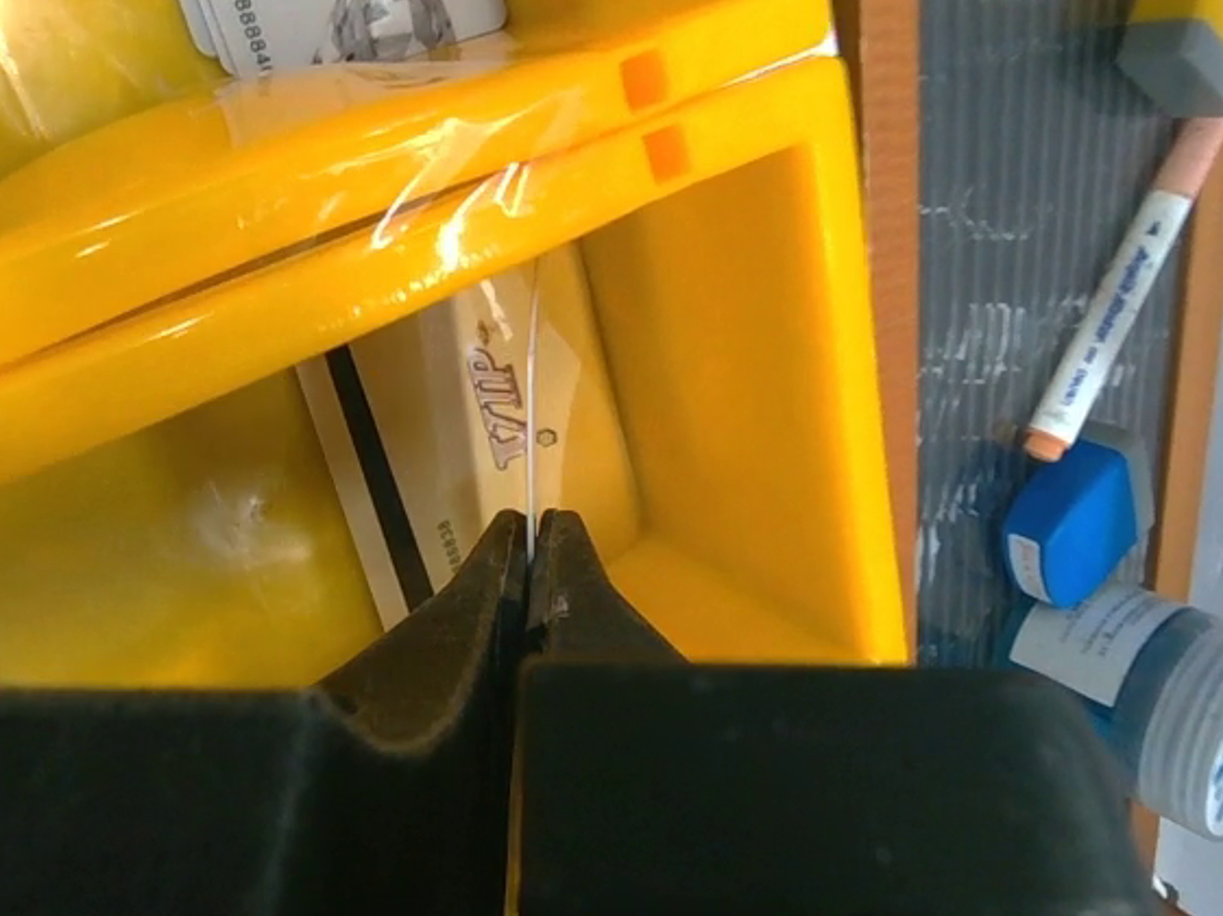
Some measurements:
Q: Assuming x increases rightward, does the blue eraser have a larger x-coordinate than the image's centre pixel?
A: yes
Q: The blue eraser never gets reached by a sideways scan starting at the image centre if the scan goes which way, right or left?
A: left
